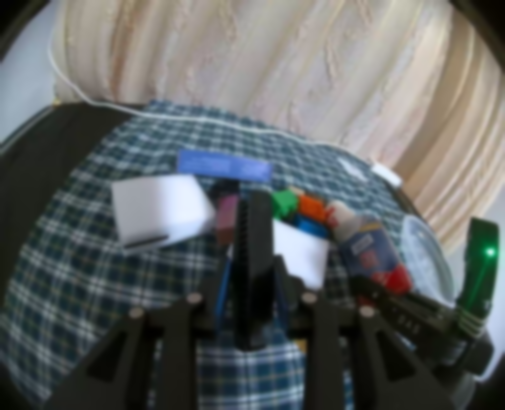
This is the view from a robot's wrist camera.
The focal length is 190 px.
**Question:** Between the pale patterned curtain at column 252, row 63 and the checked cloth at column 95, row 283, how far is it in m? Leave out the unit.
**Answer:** 0.438

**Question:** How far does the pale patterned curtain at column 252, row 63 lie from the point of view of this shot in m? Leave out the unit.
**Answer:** 0.318

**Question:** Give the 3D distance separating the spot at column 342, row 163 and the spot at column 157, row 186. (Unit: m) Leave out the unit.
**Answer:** 0.443

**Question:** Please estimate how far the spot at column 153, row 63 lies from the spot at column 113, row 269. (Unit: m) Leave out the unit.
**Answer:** 0.409

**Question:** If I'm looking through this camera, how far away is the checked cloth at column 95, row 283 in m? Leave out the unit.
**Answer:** 0.106

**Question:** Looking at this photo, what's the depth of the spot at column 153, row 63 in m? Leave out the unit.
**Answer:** 0.287

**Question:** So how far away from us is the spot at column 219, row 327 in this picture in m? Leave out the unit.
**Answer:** 0.067

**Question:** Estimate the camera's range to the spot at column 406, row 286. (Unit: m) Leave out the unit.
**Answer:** 0.133

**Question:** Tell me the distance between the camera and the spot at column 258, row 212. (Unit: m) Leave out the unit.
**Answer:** 0.121

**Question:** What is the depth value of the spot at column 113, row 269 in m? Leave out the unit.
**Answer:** 0.121

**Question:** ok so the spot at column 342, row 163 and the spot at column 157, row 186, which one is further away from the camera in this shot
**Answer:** spot at column 342, row 163

